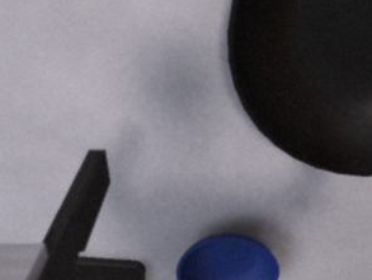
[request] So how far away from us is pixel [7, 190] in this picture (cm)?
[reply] 33.7 centimetres
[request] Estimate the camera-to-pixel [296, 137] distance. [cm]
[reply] 25.5 centimetres
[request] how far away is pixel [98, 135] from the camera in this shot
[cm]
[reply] 30.2 centimetres
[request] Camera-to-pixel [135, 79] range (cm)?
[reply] 27.4 centimetres
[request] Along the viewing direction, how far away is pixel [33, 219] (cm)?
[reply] 35.4 centimetres
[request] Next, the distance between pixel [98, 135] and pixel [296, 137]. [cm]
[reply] 14.0 centimetres
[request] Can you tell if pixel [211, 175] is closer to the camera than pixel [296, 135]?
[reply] no
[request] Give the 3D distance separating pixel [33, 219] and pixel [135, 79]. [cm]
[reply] 15.9 centimetres
